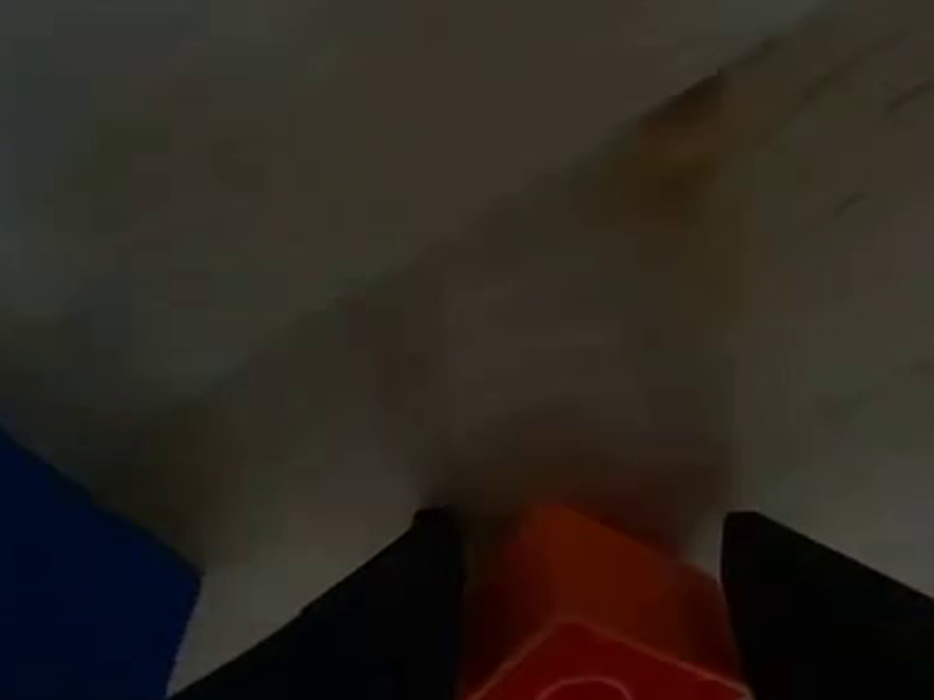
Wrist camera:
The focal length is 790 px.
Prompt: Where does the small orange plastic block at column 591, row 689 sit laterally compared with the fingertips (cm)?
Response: left 0.2 cm

